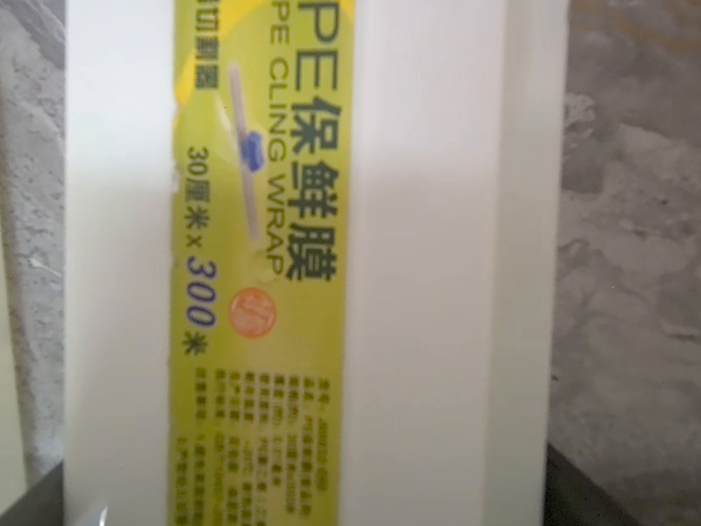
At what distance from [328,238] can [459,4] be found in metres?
0.04

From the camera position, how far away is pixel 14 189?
107 mm

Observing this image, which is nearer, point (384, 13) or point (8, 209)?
point (384, 13)

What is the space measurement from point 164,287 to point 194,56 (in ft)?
0.11

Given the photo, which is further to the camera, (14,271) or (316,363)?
(14,271)

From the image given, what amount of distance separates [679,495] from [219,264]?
0.11 m

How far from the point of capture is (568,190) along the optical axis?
3.90 inches

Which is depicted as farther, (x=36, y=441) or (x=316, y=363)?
(x=36, y=441)

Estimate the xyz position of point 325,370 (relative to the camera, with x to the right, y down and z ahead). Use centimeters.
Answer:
(-0.4, 1.5, 6.8)

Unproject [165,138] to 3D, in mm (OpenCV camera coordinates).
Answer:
(-29, -18, 63)

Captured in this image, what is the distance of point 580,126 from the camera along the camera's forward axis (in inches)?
3.83

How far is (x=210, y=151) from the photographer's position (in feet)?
0.21

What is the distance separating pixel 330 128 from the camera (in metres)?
0.06

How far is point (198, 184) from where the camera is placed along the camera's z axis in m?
0.06

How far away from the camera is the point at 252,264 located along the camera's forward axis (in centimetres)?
6.5

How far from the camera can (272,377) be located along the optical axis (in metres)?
0.07

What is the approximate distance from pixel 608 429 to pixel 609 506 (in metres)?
0.03

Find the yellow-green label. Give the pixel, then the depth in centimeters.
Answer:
[263,178], 6.4 centimeters
